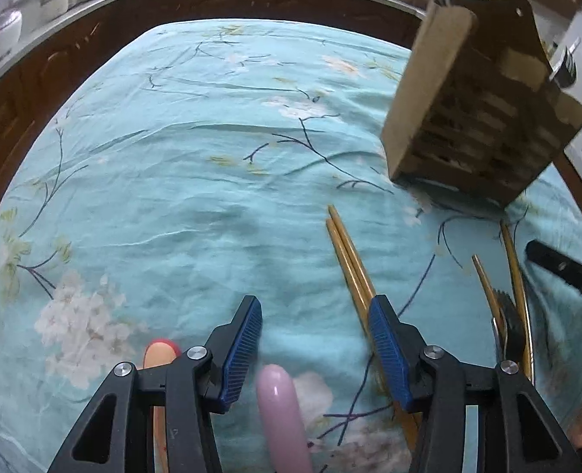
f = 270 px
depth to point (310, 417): 12 centimetres
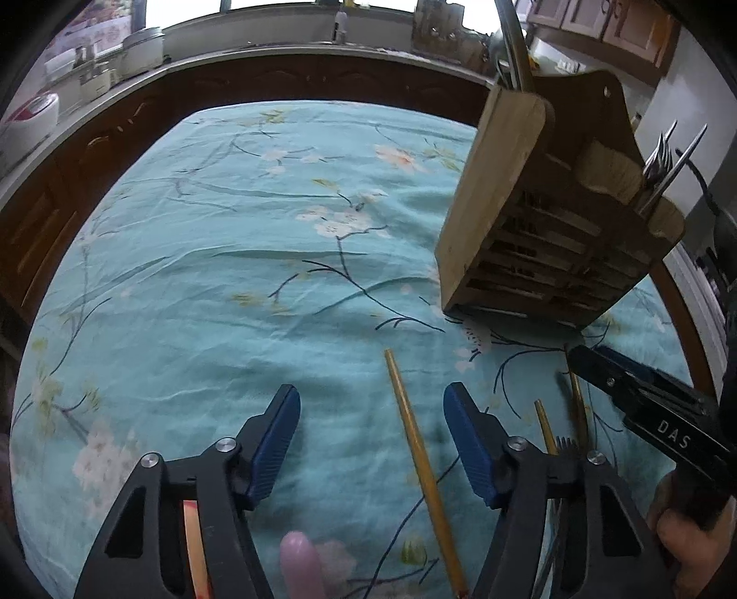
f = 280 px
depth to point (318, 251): 21 centimetres
